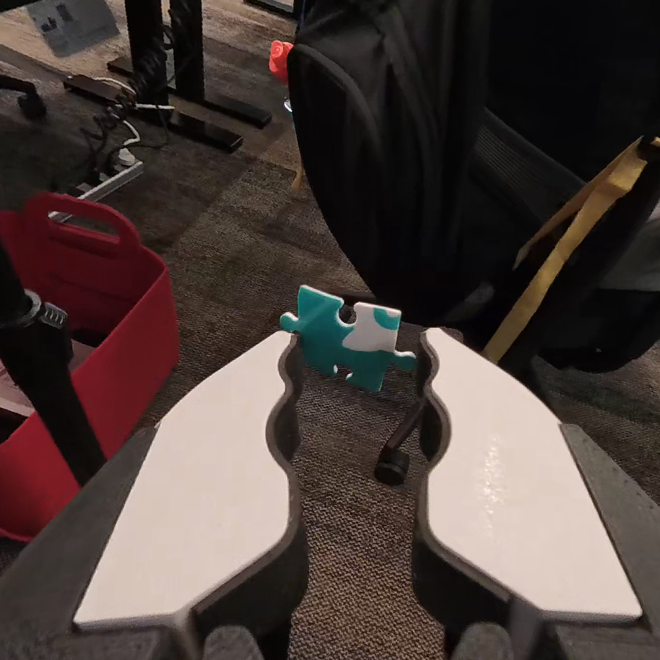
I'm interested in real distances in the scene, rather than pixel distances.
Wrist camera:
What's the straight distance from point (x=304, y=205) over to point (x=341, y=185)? 94.3 centimetres.
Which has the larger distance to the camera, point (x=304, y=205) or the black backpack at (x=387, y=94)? Point (x=304, y=205).
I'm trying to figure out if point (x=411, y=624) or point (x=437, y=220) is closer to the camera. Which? Point (x=437, y=220).
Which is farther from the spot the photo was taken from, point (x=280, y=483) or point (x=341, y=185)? Point (x=341, y=185).
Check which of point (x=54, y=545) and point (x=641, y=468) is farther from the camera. Point (x=641, y=468).
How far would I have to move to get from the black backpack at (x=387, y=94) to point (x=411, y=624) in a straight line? 74.8 centimetres.
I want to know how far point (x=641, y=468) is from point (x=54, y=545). 123.9 centimetres.
